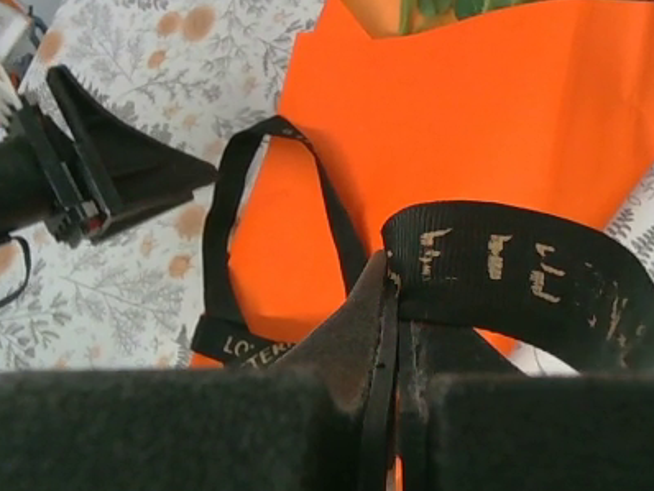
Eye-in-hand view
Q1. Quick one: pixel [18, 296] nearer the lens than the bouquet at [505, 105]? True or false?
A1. false

